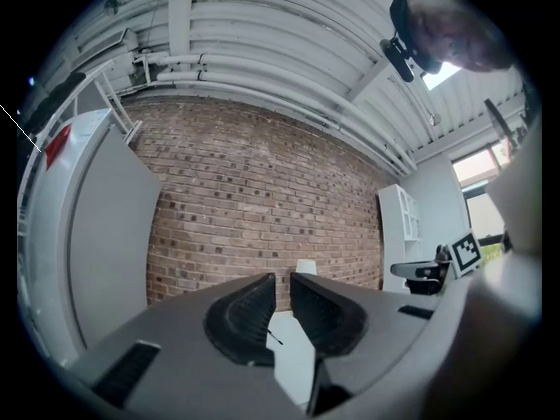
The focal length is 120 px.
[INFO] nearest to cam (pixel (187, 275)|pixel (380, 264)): pixel (187, 275)
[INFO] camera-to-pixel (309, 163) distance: 110.3cm
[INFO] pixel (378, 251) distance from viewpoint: 122.5cm
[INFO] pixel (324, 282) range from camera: 8.3cm
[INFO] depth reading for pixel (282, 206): 90.7cm
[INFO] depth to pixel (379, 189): 152.4cm
